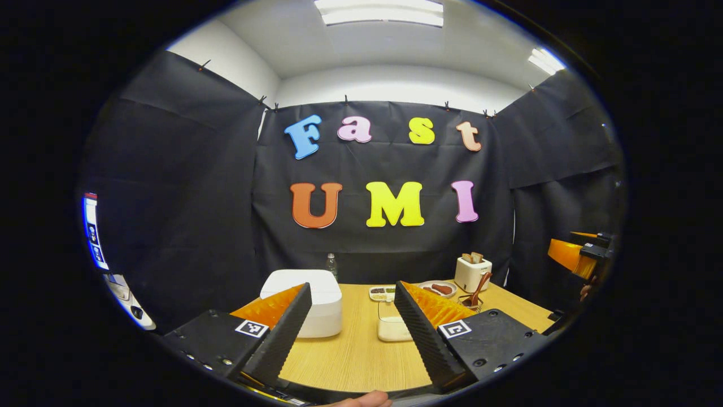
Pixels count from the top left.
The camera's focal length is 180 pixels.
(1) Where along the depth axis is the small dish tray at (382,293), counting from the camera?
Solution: 0.735 metres
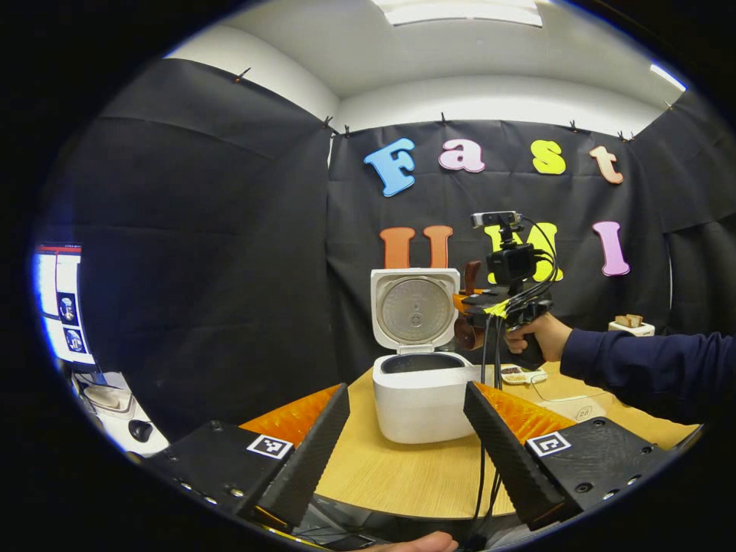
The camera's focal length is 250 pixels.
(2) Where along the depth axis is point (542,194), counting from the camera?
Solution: 0.845 metres
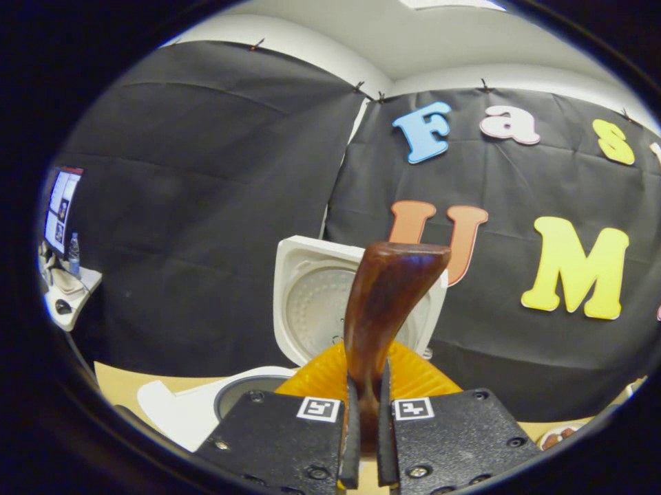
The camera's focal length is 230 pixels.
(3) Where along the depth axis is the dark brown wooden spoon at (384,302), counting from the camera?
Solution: 0.076 metres
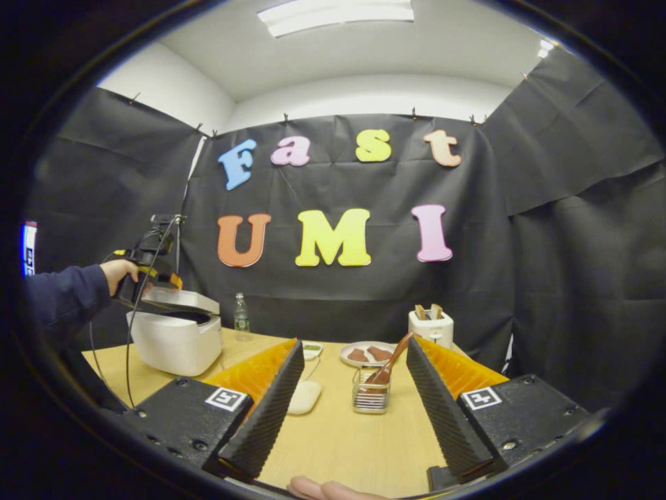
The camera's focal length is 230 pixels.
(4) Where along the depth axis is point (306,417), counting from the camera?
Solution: 0.334 metres
